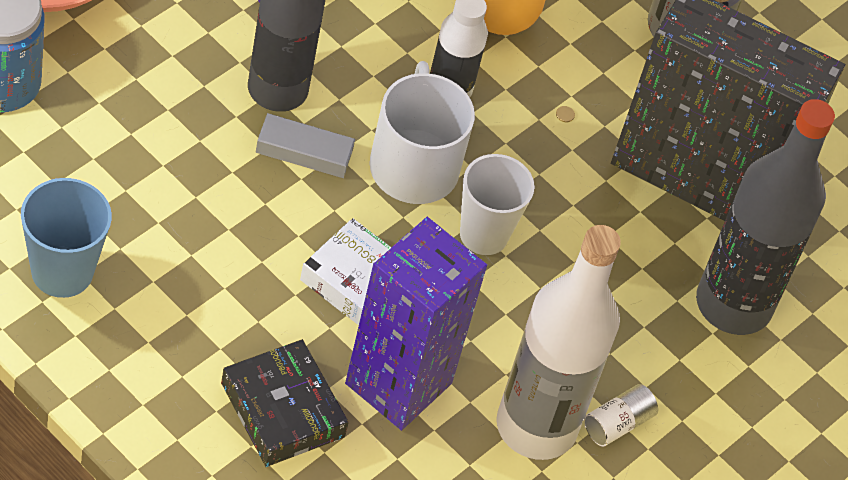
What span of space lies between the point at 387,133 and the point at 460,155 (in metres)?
0.075

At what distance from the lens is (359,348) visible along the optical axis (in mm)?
2468

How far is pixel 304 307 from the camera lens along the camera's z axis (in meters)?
2.566

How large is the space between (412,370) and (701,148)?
392 mm

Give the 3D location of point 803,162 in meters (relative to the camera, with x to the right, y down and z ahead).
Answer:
(0.331, -0.068, 2.427)

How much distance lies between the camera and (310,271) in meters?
2.559

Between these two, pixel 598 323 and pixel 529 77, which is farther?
pixel 529 77

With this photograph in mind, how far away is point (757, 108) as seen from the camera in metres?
2.548

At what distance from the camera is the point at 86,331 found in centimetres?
251.8

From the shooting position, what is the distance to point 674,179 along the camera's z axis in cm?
268.0

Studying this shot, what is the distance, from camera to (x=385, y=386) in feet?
8.129

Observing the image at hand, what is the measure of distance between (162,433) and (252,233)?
233 millimetres

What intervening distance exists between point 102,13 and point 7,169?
0.686ft

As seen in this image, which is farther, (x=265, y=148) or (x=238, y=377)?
(x=265, y=148)

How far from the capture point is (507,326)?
2.587 metres

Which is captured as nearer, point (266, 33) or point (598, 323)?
point (598, 323)

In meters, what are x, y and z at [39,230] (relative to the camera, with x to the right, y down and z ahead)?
(-0.349, -0.009, 2.526)
